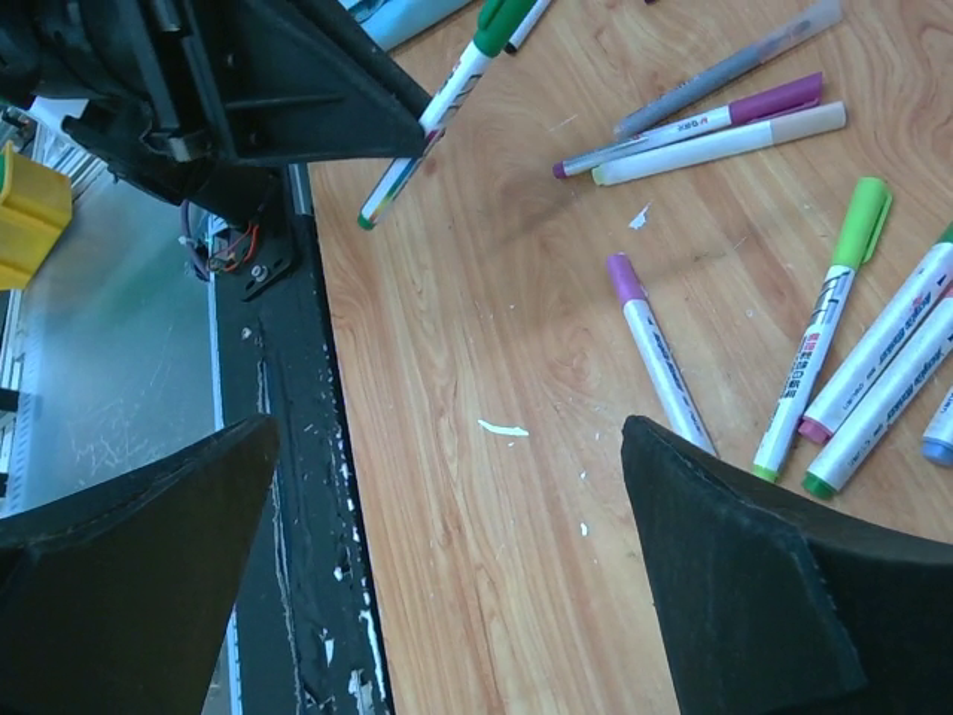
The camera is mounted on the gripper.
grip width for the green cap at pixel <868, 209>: 0.6 in
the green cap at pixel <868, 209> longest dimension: 1.6 in
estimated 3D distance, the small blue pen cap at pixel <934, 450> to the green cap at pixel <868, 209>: 4.1 in
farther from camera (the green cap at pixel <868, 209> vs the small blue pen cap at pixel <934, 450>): the green cap
